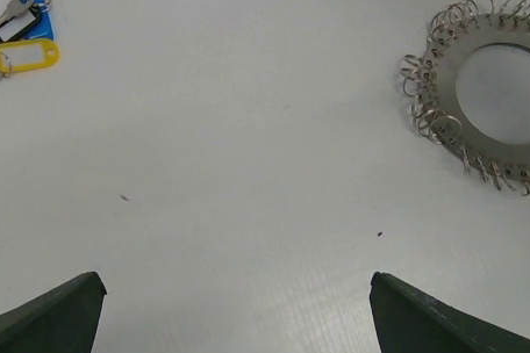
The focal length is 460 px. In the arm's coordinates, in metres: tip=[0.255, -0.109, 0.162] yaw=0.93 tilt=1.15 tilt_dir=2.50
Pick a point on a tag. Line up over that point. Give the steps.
Tag: at (23, 56)
Spot straight below the gripper: (237, 316)
Offset right in the image ≈ -0.160 m
Offset up in the image ≈ 0.190 m
Image right, in the arm's axes = (cos(yaw), sin(yaw)) = (cos(0.93), sin(0.93)) = (0.598, 0.802)
Image up, in the arm's axes = (-sin(yaw), cos(yaw)) = (-0.802, 0.598)
Move = offset right × image right + offset up × image up = -0.160 × (0.598, 0.802) + 0.190 × (-0.802, 0.598) = (-0.248, -0.015) m
Target = tip + move = (0.255, -0.109) + (-0.248, -0.015) = (0.007, -0.124) m
Length of the move = √((-0.248)² + (-0.015)²) = 0.248 m
Lined up before moving (within 0.02 m)? 0.248 ≥ 0.02, so no
